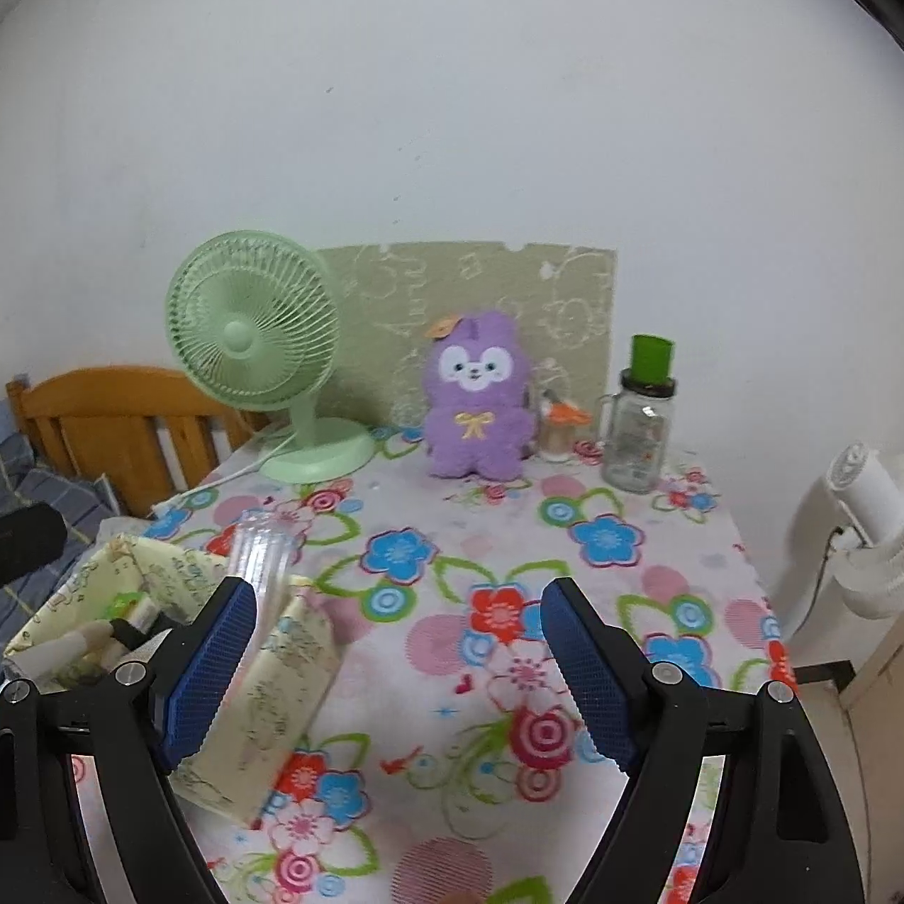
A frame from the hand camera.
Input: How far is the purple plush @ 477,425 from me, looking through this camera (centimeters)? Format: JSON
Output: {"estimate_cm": 51.6}
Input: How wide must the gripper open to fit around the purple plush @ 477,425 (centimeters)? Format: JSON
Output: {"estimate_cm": 12.3}
